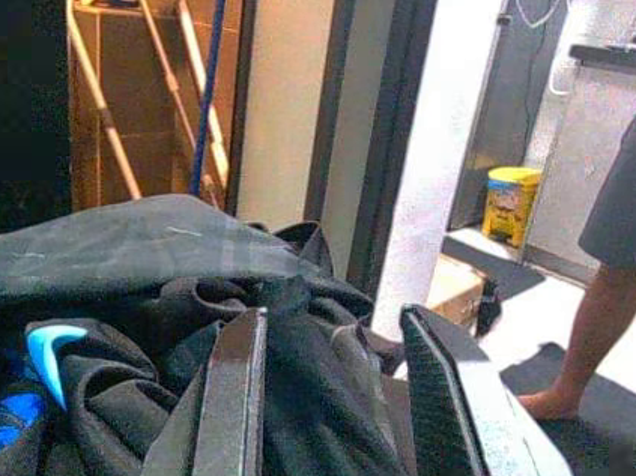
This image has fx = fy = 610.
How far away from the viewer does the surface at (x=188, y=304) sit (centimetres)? The surface at (x=188, y=304) sits about 22.6 centimetres away.
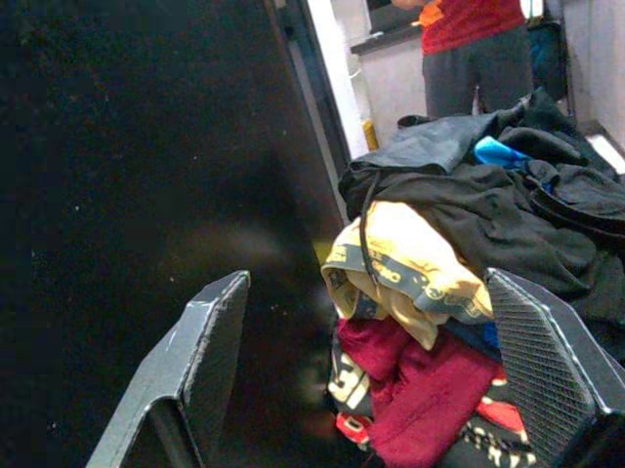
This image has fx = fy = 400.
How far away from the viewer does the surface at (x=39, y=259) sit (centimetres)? The surface at (x=39, y=259) sits about 18.9 centimetres away.
